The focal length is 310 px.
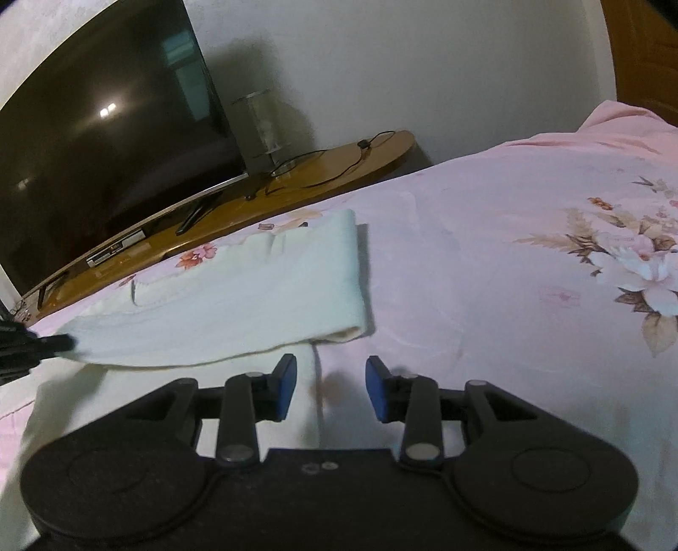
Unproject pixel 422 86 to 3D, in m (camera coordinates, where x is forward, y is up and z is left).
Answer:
(0.912, 0.707, -0.313)

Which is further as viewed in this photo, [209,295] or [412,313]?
[209,295]

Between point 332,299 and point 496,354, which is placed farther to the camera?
point 332,299

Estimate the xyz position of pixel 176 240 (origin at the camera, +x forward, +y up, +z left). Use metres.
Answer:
(0.764, 0.127, 0.416)

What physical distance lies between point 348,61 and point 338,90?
0.113m

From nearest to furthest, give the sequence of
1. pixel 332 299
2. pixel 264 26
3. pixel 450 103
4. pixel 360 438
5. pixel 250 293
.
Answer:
pixel 360 438
pixel 332 299
pixel 250 293
pixel 264 26
pixel 450 103

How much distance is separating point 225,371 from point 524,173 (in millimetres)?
397

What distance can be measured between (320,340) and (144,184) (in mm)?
845

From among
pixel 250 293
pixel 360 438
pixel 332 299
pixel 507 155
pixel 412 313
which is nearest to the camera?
pixel 360 438

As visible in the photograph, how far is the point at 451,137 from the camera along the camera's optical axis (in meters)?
1.026

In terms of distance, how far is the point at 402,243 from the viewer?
0.279 m

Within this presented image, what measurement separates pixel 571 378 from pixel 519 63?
1322 millimetres

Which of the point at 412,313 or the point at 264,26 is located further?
the point at 264,26

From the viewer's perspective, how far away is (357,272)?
0.837 ft

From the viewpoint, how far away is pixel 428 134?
3.334ft

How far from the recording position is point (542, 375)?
0.457 feet

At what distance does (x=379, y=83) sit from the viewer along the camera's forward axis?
2.965ft

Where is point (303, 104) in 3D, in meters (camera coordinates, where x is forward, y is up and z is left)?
(0.928, 0.616, 0.097)

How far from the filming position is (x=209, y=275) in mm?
335

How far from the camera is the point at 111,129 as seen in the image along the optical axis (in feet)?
2.135

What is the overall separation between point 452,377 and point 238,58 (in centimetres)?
109.5

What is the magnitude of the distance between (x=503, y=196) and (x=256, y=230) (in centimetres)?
30.9

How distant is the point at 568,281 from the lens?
18.1cm
